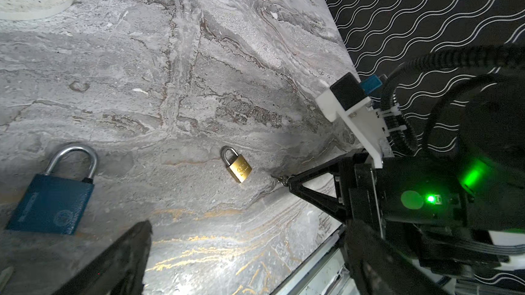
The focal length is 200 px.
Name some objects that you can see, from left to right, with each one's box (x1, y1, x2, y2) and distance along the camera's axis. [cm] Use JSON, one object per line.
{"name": "blue padlock", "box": [6, 144, 98, 234], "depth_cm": 14.6}
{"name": "small brass padlock", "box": [221, 146, 252, 183], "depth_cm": 25.0}

